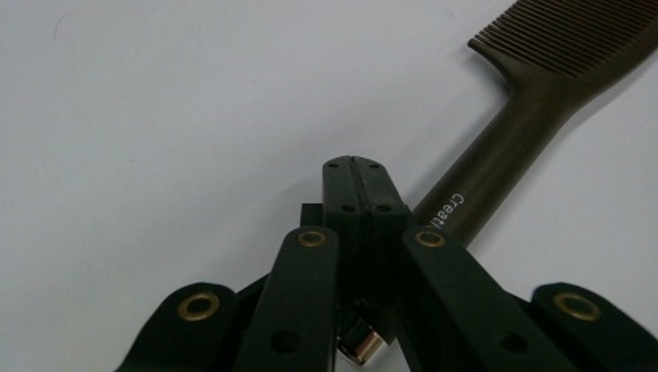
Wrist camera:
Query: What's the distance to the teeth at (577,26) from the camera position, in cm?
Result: About 13.2 cm
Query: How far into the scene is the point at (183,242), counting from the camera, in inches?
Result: About 4.6 in
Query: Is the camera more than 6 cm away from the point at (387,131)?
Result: Yes
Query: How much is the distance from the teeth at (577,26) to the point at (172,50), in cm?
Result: About 16.4 cm
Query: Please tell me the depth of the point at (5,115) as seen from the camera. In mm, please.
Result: About 141 mm
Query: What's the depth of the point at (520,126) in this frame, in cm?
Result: About 11.5 cm
